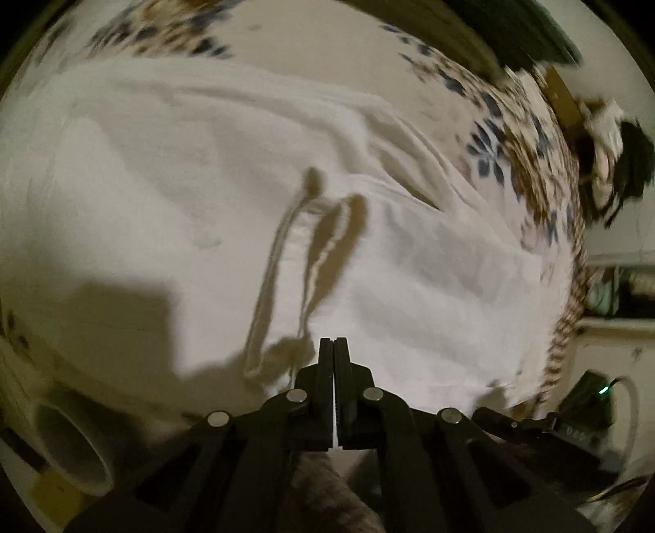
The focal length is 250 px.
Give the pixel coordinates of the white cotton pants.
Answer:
[172, 172]

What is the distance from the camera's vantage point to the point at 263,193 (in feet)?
0.494

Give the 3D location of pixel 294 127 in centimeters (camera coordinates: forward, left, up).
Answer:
(15.1, 2.5, 10.5)

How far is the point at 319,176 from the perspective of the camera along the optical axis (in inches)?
6.18

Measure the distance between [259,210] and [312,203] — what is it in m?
0.034

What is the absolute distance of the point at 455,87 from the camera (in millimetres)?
215

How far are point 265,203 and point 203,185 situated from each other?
4.4 cm

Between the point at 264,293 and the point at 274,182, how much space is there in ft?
0.235

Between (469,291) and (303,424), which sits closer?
(303,424)

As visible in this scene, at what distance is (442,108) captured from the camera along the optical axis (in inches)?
8.10

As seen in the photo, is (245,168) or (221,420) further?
(245,168)

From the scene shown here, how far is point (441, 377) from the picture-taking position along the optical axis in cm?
19.0

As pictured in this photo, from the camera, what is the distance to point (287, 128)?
0.150m

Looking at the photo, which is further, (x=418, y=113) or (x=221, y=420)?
(x=418, y=113)

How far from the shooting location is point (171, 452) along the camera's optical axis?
48 millimetres

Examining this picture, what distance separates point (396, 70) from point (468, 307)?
250 mm

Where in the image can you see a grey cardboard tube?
(74,443)

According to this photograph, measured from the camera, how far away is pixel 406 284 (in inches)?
6.88

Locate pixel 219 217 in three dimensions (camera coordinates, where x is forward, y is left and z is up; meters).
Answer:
(0.144, 0.071, 0.038)
